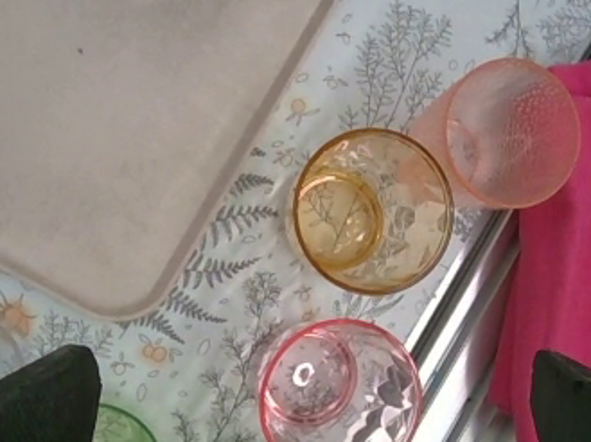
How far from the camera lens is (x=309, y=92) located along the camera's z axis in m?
0.443

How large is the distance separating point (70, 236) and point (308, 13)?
0.196m

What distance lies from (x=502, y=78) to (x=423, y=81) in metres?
0.088

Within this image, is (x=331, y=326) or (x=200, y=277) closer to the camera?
(x=331, y=326)

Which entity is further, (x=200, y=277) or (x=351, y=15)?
(x=351, y=15)

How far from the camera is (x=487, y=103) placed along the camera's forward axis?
0.406 metres

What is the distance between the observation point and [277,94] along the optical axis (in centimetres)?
43.4

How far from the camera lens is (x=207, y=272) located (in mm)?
424

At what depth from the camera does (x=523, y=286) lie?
0.430 m

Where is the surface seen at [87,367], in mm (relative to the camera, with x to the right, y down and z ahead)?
(-42, 30, 142)

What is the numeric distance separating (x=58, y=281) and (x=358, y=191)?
0.185 metres

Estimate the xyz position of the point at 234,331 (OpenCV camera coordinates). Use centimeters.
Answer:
(-3.7, 6.7, 42.5)

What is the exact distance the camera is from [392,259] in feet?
1.355

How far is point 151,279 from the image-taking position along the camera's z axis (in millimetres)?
413

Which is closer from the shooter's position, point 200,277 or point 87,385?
point 87,385

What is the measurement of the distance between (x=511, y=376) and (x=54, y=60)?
0.329 m

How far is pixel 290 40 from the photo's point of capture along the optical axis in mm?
438

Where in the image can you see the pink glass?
(340, 405)
